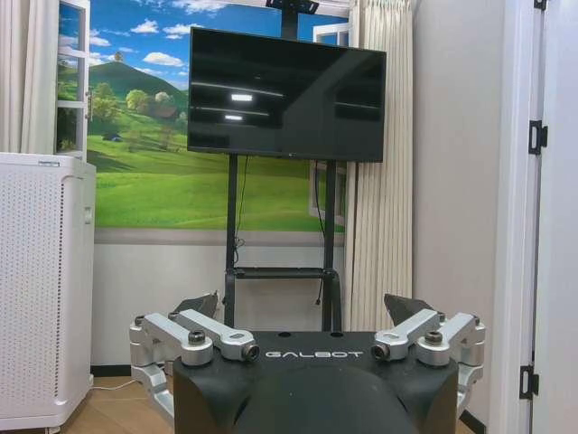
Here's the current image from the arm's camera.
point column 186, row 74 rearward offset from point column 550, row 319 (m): 0.52
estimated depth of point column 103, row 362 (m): 1.80
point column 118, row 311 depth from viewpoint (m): 1.81
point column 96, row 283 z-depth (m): 1.77
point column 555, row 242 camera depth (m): 1.27
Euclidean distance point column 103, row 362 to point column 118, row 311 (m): 0.27
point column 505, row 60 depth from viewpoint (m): 1.32
